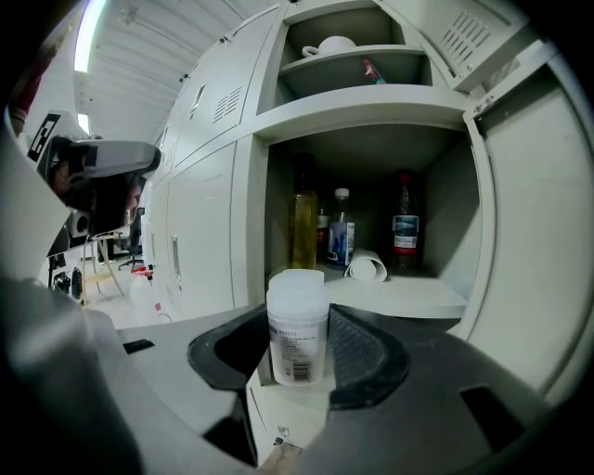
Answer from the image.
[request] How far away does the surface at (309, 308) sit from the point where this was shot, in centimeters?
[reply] 7.8 cm
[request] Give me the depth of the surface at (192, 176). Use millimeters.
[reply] 224 mm
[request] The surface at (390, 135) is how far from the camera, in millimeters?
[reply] 167 mm
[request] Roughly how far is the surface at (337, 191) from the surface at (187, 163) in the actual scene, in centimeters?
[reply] 33.8 cm
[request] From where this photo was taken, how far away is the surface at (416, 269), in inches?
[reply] 10.5 in
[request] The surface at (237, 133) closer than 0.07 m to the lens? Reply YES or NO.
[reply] NO
